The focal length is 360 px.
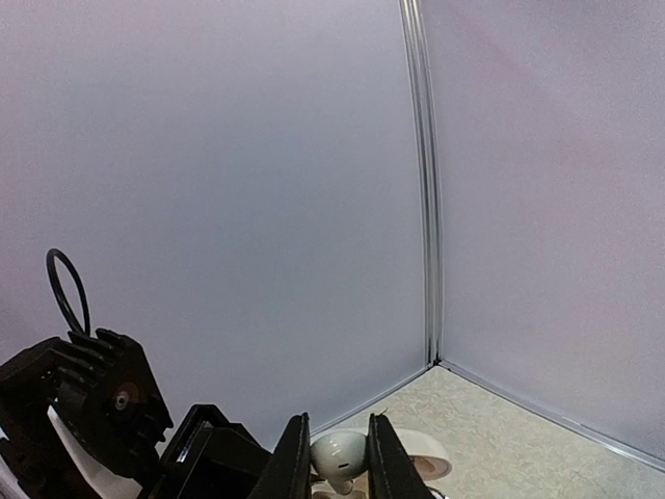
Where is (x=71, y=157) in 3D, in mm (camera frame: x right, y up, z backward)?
(-361, 124, -383)

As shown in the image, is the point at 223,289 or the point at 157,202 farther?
the point at 223,289

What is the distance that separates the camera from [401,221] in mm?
733

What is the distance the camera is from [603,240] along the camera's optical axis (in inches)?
17.72

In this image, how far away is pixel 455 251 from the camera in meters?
0.736

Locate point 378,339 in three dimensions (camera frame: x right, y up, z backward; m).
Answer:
(0.097, -0.199, -0.752)

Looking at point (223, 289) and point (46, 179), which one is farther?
point (223, 289)

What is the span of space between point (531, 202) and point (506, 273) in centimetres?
15.3

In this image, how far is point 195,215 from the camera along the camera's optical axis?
50.1 centimetres

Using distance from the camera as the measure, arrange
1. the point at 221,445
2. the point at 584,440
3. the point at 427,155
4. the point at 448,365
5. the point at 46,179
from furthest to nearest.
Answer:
the point at 448,365
the point at 427,155
the point at 584,440
the point at 46,179
the point at 221,445

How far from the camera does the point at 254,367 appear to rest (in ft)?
1.951

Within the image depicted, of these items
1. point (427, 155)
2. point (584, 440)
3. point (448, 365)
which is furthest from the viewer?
point (448, 365)

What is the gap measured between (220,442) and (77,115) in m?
0.470

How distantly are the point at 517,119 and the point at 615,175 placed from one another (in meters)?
0.198

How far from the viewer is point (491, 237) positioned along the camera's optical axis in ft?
2.115

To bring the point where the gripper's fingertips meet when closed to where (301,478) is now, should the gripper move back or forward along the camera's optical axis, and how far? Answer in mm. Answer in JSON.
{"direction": "back", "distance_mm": 21}

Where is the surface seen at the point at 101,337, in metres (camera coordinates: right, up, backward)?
(-0.077, -0.030, -0.098)

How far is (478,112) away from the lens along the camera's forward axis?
1.959 feet

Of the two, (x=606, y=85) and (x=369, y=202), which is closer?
(x=606, y=85)

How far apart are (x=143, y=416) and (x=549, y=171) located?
2.028 ft

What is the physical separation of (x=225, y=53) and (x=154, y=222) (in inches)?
11.09

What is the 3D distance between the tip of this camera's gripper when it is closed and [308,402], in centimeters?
63.7

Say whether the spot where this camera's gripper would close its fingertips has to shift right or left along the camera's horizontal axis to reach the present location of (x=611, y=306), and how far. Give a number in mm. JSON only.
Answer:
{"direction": "right", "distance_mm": 453}

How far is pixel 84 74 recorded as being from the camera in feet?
1.209

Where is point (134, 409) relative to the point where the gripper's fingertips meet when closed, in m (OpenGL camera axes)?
(-0.073, -0.005, -0.011)

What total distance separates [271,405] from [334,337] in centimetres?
18.3

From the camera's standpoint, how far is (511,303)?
635 mm
